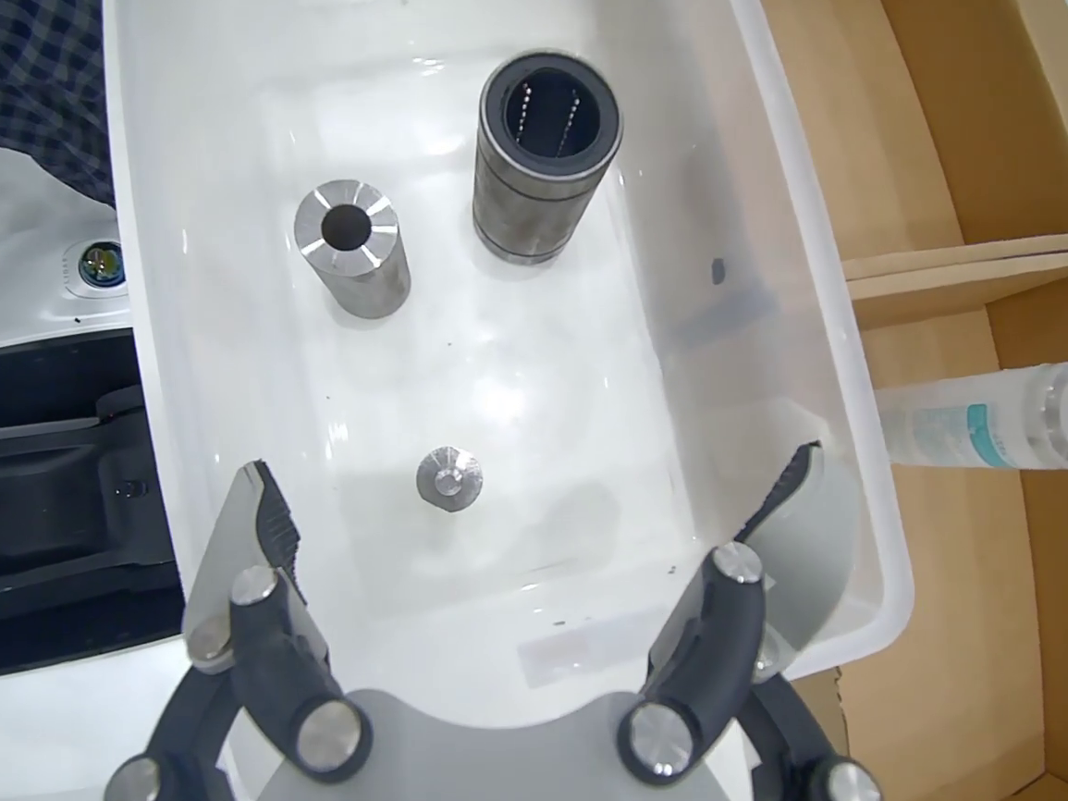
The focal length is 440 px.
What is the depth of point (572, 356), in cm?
21.8
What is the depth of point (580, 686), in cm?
21.2
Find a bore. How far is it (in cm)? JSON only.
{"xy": [353, 240], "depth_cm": 17.2}
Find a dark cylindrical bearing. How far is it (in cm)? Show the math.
Pixel: (542, 175)
Opposite edges: (476, 153), (610, 163)
Size in pixels = √((610 - 476)² + (163 - 153)²) = 134 px
True size ≈ 4.8 cm
Depth = focal length × true size / size in pixels = 440 × 4.8 / 134 = 15.8 cm
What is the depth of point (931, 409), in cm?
17.6
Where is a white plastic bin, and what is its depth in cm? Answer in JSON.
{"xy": [796, 194], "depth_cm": 12.9}
